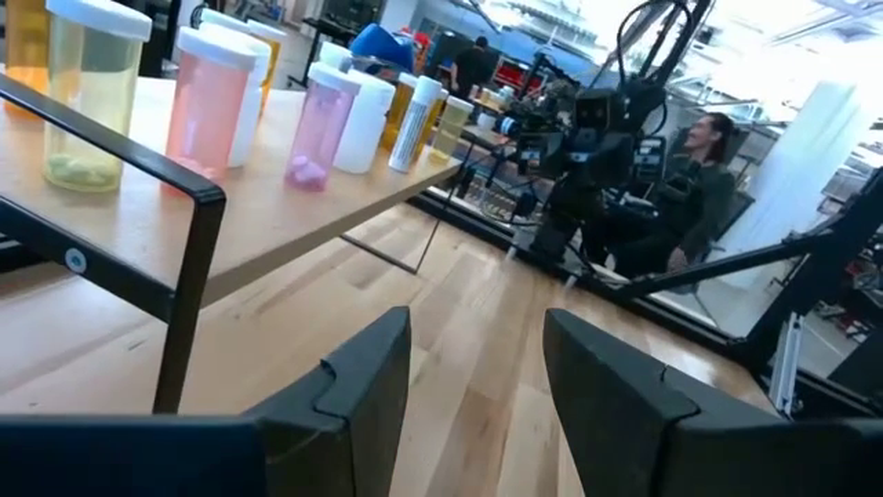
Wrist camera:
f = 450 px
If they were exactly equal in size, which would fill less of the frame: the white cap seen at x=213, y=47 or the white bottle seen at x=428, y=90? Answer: the white bottle
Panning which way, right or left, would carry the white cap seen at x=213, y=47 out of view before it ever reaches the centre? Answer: right
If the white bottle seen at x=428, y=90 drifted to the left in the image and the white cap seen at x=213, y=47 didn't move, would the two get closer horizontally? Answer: yes
